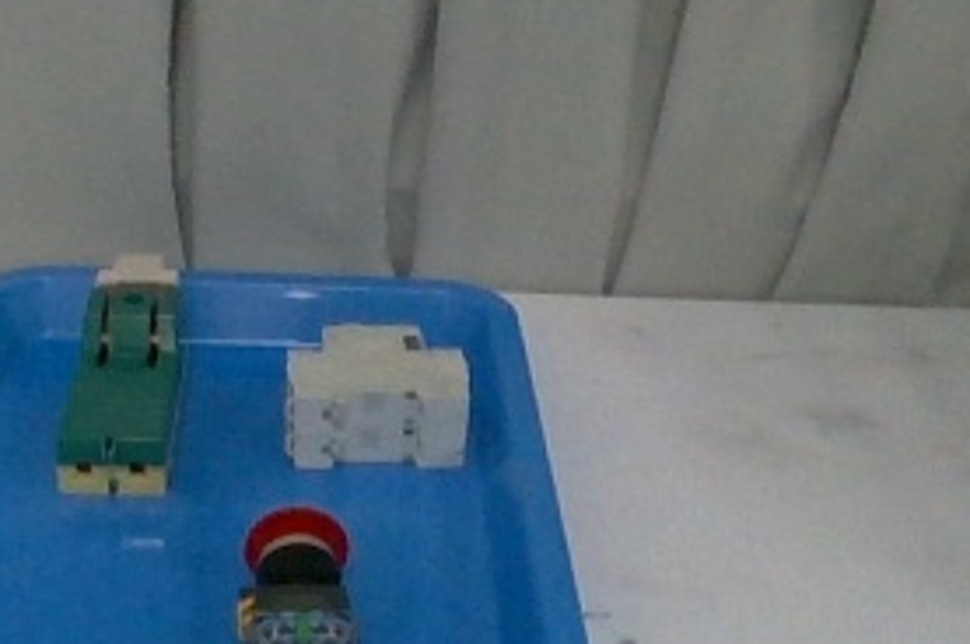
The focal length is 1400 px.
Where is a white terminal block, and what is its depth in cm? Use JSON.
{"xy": [376, 393], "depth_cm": 57.8}
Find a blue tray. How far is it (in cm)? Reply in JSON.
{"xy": [47, 628], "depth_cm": 50.2}
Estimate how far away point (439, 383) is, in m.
0.583
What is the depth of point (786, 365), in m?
0.694
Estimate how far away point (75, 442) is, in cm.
55.7
